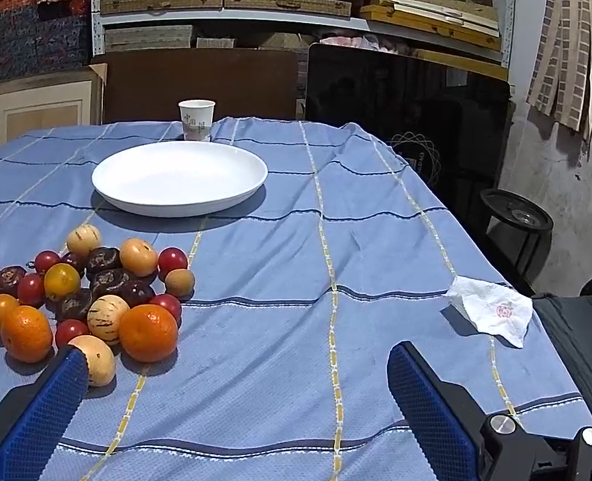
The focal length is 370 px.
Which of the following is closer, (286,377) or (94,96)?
(286,377)

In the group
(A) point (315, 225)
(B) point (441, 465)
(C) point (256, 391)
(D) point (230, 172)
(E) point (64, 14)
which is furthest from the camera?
(E) point (64, 14)

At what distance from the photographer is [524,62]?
4.636 ft

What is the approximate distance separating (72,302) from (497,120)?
1.827 m

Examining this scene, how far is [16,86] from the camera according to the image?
4.024 feet

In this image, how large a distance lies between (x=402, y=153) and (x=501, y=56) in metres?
0.800

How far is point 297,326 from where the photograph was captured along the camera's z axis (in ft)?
1.044

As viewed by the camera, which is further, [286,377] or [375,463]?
[286,377]

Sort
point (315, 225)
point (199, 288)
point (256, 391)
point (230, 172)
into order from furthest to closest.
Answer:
point (230, 172) → point (315, 225) → point (199, 288) → point (256, 391)

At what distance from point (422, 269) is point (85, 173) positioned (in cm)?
54.2

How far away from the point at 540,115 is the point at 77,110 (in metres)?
2.070

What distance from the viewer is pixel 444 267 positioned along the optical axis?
41.3 centimetres

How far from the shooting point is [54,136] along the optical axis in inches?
28.36

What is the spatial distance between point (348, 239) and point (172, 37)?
1.375 meters

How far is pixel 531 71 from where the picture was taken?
137.8 centimetres

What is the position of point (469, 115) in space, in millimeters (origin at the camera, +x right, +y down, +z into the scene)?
(813, -560, 1514)

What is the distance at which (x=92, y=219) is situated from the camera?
0.433m

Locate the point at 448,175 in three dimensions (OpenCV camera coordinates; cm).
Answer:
(72.4, -29.9, 163.4)

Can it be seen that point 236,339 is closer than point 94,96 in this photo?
Yes

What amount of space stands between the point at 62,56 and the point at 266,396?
1773 millimetres

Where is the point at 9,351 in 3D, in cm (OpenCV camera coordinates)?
(-22.1, 8.9, 21.9)

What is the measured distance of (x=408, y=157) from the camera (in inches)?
61.84

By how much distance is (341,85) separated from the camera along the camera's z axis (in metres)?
1.410
